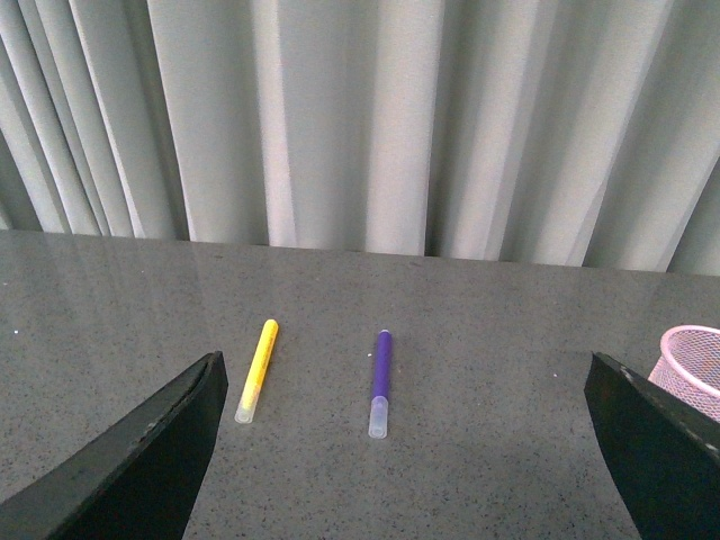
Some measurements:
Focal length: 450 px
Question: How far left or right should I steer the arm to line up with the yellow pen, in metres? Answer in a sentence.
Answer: It's 0.109 metres left.

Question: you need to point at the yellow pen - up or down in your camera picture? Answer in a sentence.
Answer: Shift down.

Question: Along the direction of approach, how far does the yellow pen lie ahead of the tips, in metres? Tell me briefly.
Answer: The yellow pen: 0.220 metres.

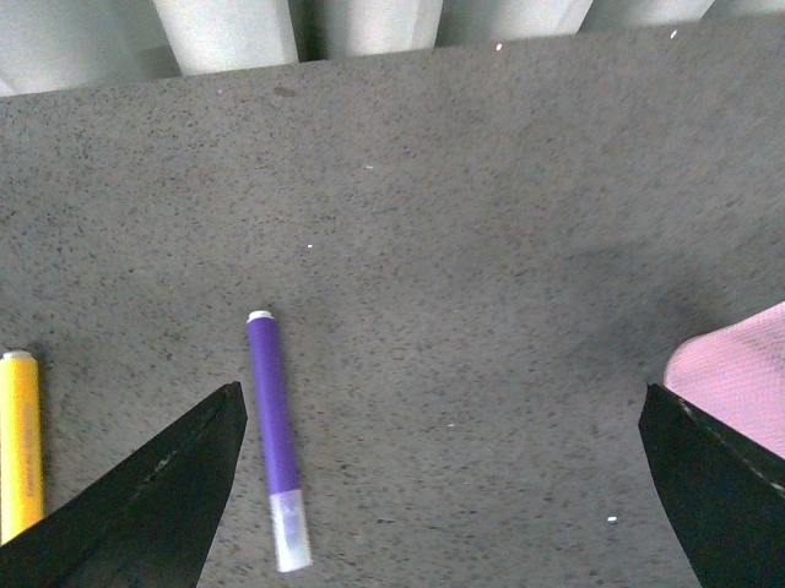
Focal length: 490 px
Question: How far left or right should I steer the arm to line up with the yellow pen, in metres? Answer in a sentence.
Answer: It's 0.192 metres left.

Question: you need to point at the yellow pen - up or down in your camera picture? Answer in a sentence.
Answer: Shift down.

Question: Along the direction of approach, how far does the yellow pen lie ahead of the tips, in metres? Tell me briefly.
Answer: The yellow pen: 0.105 metres.

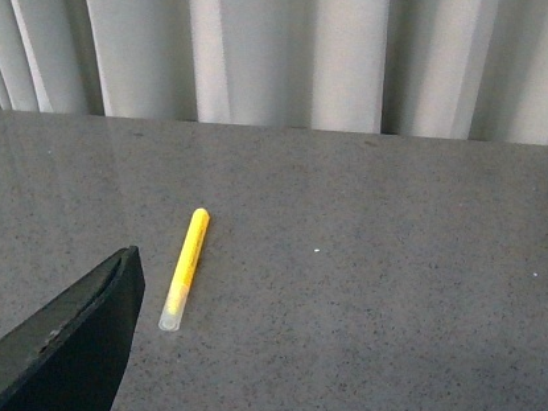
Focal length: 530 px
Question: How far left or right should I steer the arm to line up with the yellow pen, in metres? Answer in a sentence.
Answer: It's 0.104 metres left.

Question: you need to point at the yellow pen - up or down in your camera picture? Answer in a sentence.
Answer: Shift down.

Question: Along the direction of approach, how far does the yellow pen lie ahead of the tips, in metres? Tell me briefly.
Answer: The yellow pen: 0.245 metres.

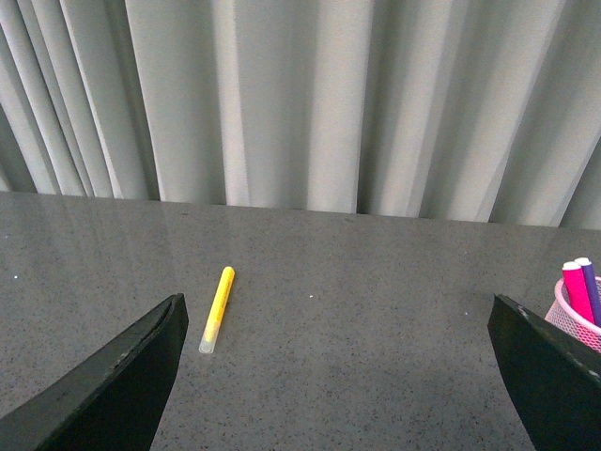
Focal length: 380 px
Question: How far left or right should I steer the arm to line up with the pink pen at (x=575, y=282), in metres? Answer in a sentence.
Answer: It's 0.249 metres right.

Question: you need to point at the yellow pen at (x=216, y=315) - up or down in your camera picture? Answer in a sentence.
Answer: Shift down.

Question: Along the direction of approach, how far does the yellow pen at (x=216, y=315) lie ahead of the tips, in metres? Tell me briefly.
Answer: The yellow pen at (x=216, y=315): 0.245 metres.

